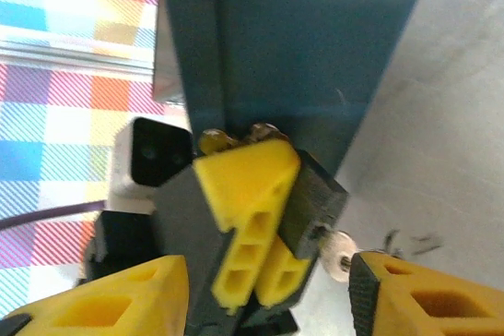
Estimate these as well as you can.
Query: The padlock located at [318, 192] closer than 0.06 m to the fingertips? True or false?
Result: True.
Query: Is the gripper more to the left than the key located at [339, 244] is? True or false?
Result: True.
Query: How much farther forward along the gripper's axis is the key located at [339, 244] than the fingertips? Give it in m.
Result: About 0.025 m.
